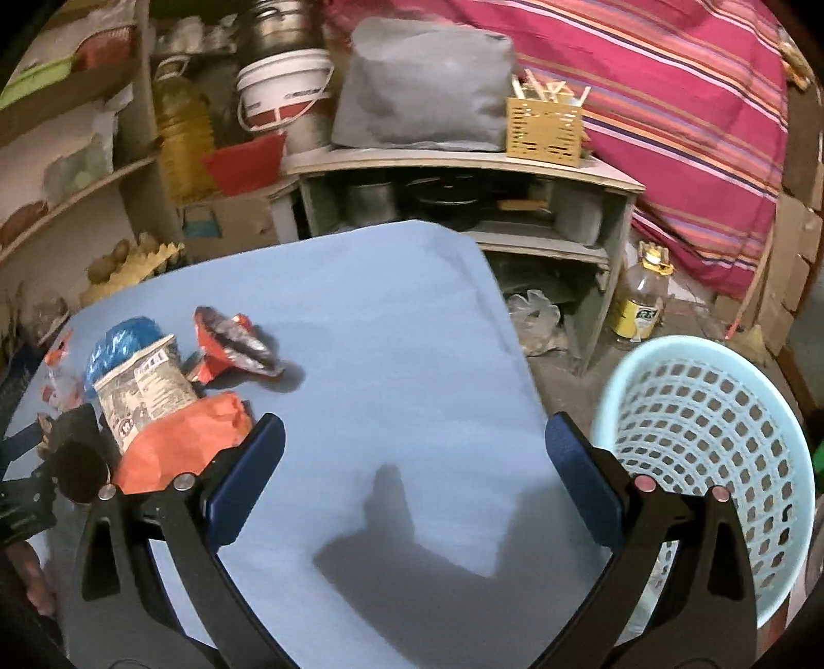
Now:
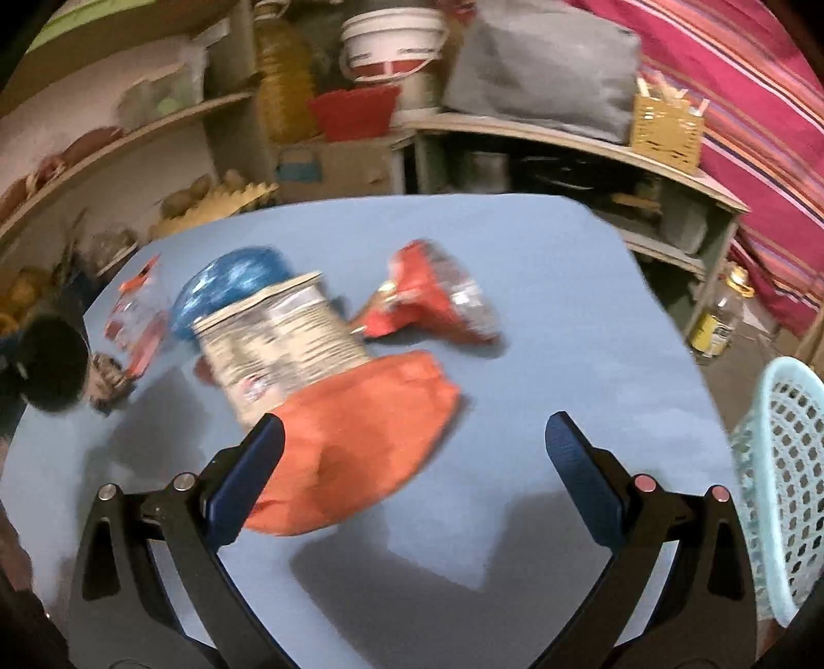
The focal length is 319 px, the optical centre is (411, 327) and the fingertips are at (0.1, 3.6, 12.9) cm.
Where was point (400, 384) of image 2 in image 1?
[214, 418]
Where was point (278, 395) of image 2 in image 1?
[136, 432]
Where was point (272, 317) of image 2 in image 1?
[137, 375]
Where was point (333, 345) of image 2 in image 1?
[171, 393]
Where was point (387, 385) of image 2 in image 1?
[204, 420]
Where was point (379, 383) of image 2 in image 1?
[198, 419]
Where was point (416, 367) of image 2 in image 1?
[226, 404]
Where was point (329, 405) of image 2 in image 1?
[163, 437]
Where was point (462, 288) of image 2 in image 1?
[247, 339]
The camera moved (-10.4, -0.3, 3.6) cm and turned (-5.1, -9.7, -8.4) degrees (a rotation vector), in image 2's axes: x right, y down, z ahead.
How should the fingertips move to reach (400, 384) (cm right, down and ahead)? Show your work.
Match in image 1: (214, 418)
Lens distortion: too large to triangulate
Depth ≈ 16.9 cm
Right of the camera = (x - centre x) × depth / focal length = (400 - 411) × 16.9 / 319 = -0.6 cm
Down from the camera = (y - centre y) × depth / focal length = (384 - 327) × 16.9 / 319 = 3.0 cm
From the fingertips = (right, down, depth) - fingertips = (-0.6, 3.0, 16.9) - (0.1, 3.6, 12.9) = (-0.7, -0.6, 4.0) cm
If I closed now, would that point be between the fingertips? no
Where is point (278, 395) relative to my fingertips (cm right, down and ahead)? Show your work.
Match in image 1: (136, 432)
Lens distortion: too large to triangulate
Depth ≈ 15.3 cm
Right of the camera ≈ -6.9 cm
Down from the camera ≈ 3.5 cm
From the fingertips = (right, down, depth) - fingertips = (-6.9, 3.5, 15.3) - (0.1, 3.6, 12.9) = (-7.0, -0.1, 2.4) cm
If I closed now, would that point be between the fingertips? no
